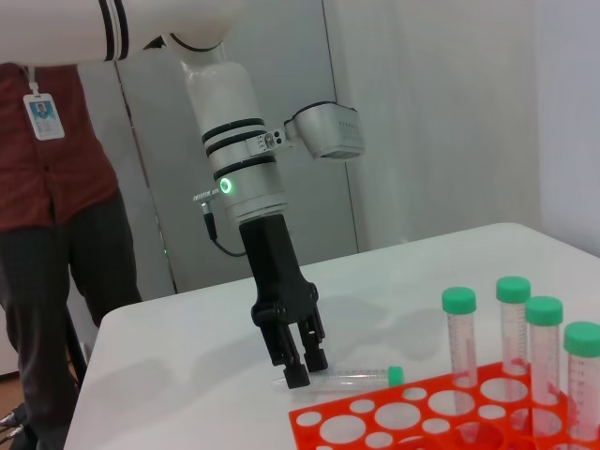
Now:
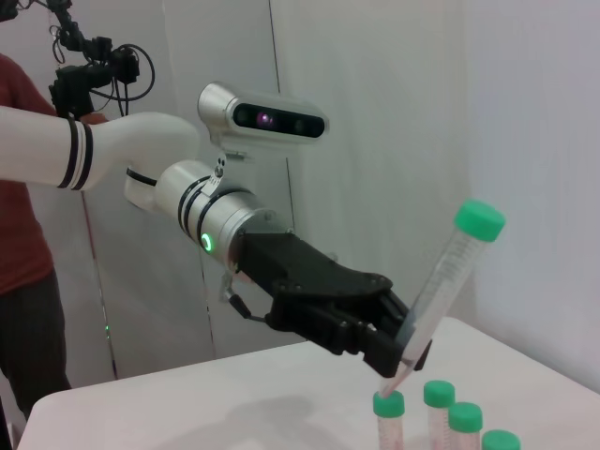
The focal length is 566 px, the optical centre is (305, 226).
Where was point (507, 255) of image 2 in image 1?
[579, 155]
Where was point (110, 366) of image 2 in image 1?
[170, 286]
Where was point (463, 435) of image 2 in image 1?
[541, 329]
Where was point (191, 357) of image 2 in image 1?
[248, 277]
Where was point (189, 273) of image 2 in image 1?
hidden
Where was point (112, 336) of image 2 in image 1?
[171, 259]
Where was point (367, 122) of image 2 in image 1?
[421, 23]
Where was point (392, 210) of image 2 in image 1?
[449, 118]
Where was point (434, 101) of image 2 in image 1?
out of view
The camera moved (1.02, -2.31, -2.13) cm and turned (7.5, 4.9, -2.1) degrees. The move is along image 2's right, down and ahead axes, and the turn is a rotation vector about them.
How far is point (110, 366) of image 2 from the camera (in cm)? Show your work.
Match in image 1: (170, 286)
Lens distortion: small
Corrected for the turn = (170, 286) rotated by (-7.5, -4.9, 2.1) degrees = (110, 359)
Disparity in y = 359 - 366 = -7 px, too small to triangulate
Depth by eye ≈ 181.0 cm
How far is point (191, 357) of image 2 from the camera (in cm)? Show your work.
Match in image 1: (248, 277)
Lens distortion: small
Corrected for the turn = (248, 277) rotated by (-7.5, -4.9, 2.1) degrees = (194, 351)
Disparity in y = 351 - 357 = -6 px, too small to triangulate
Depth by eye ≈ 187.0 cm
